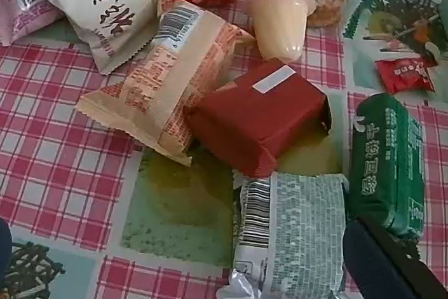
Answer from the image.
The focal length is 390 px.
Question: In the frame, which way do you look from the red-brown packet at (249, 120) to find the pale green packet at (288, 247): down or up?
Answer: down

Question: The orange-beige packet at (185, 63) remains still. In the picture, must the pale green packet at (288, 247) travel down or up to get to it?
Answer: up

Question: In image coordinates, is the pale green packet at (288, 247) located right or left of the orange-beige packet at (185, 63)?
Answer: right

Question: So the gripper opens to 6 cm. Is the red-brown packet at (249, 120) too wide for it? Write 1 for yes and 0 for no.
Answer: 0

